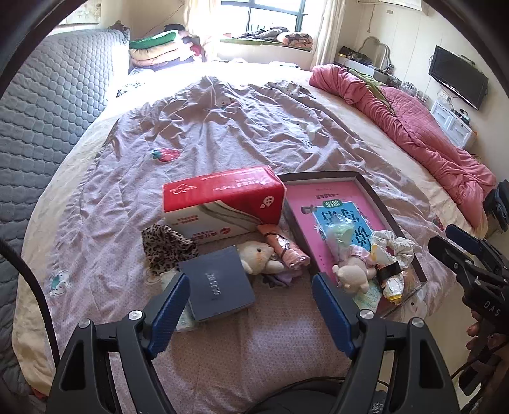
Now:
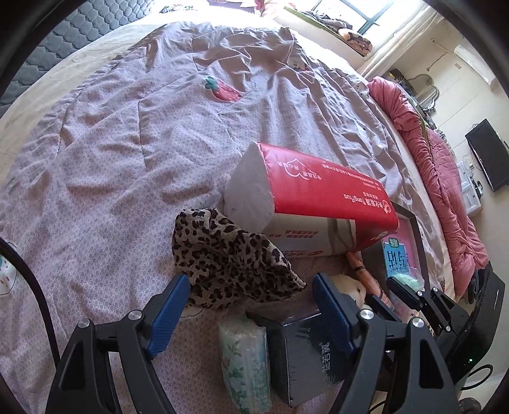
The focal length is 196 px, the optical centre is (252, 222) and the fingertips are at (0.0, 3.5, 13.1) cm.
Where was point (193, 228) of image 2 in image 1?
[147, 235]
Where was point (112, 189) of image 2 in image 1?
[114, 232]
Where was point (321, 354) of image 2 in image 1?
[209, 282]
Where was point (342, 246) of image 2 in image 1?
[244, 221]
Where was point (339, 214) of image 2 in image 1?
[205, 201]
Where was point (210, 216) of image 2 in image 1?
[153, 227]
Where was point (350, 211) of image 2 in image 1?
[215, 196]
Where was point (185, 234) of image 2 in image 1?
[145, 239]
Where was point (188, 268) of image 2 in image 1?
[151, 256]
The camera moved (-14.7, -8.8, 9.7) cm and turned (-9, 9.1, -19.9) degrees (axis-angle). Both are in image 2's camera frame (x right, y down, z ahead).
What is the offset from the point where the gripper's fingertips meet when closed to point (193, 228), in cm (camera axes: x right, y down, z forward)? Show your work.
In image 1: (147, 235)
Lens distortion: too large to triangulate
Depth by eye ≈ 13.9 cm
Right of the camera ≈ -4.4 cm
Down from the camera ≈ 0.4 cm
From the fingertips = (right, down, depth) − fingertips = (-4.4, 0.4, 13.9) − (0.0, 3.5, 13.1) = (-4.4, -3.1, 0.8) cm
Between the fingers? no
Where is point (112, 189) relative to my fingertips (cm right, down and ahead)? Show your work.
In image 1: (114, 232)
Lens distortion: too large to triangulate
Depth by eye ≈ 14.3 cm
Right of the camera ≈ -12.7 cm
Down from the camera ≈ -3.0 cm
From the fingertips = (right, down, depth) − fingertips = (-12.7, -3.0, 14.3) − (0.0, 3.5, 13.1) = (-12.7, -6.5, 1.2) cm
Between the fingers? no
